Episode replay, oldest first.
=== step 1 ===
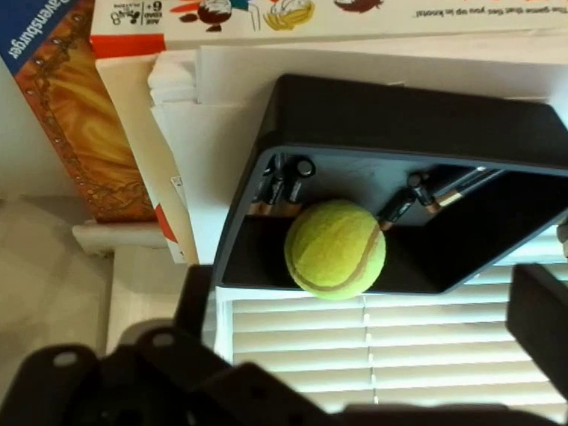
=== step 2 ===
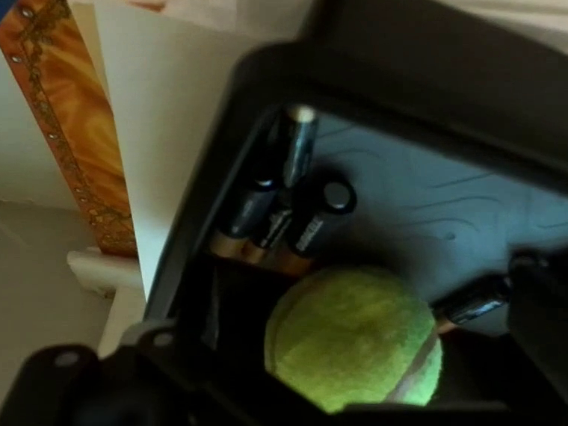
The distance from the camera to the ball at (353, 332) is 17.4 centimetres.
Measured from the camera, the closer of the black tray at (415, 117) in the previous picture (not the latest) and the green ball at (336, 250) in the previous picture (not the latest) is the black tray.
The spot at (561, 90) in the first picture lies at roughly 27.9 centimetres from the camera.
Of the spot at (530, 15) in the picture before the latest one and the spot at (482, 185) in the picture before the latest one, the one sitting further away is the spot at (482, 185) in the picture before the latest one.
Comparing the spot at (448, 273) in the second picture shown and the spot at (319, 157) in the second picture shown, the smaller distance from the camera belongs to the spot at (319, 157) in the second picture shown.
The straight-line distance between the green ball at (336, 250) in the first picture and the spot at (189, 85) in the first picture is 13.1 centimetres.
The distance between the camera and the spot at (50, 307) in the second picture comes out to 41.4 centimetres.
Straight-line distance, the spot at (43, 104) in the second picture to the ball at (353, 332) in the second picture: 19.1 centimetres.
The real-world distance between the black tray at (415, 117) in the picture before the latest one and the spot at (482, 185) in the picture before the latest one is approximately 11.5 centimetres.
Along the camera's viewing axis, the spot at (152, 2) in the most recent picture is 14.3 centimetres out.
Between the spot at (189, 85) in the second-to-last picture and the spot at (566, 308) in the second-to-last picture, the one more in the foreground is the spot at (566, 308) in the second-to-last picture.
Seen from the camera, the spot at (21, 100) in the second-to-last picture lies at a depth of 43.0 centimetres.
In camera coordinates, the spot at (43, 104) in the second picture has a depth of 26.5 centimetres.
